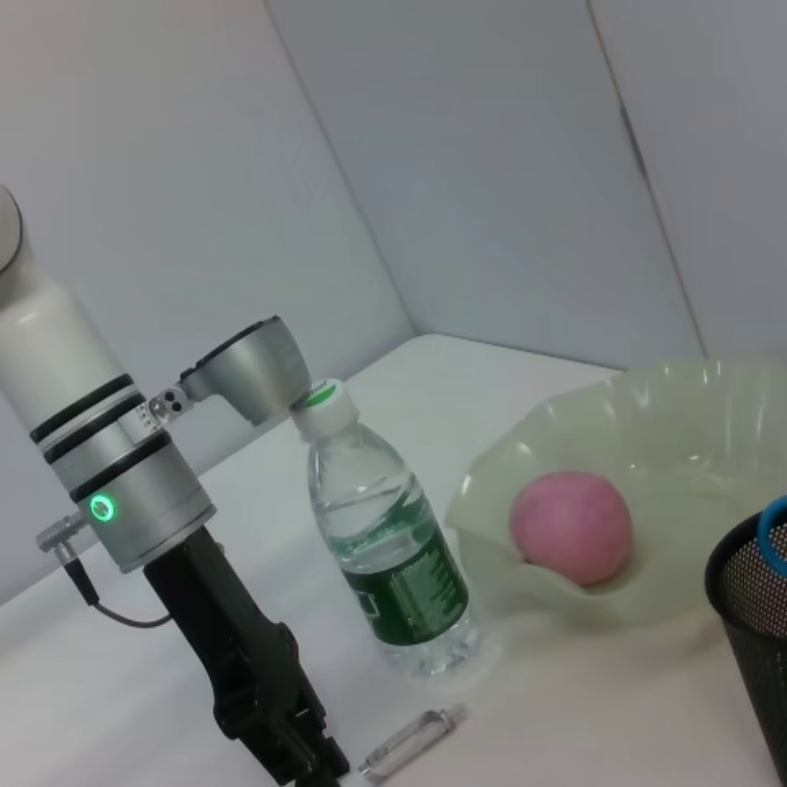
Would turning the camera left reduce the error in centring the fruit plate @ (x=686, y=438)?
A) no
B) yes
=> A
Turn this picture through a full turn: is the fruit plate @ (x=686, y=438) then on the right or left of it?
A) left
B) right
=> B
